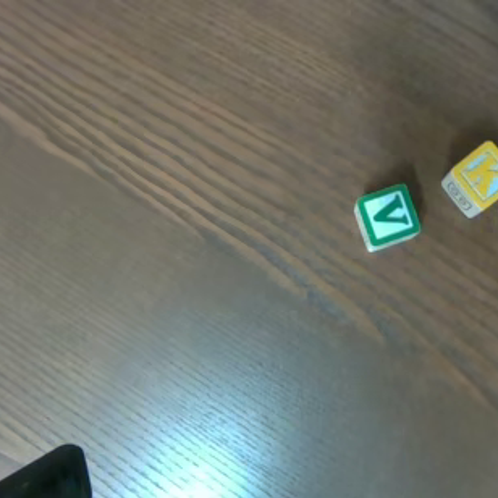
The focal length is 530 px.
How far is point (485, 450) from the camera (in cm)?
32.7
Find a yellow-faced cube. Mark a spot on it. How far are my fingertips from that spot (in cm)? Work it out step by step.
Where the fingertips would meet: at (297, 477), depth ≈ 9.5 cm
Yellow-faced cube: at (484, 177), depth ≈ 30.2 cm
Forward = object depth − fingertip depth = 30.2 − 9.5 = 20.7 cm
Right of the fingertips ≈ 10.5 cm
Down from the fingertips ≈ -10.0 cm
Distance = √(forward² + right² + down²) = √(20.7² + 10.5² + (-10.0)²) = 25.3 cm
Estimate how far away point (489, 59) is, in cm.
33.3
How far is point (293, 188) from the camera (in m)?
0.34
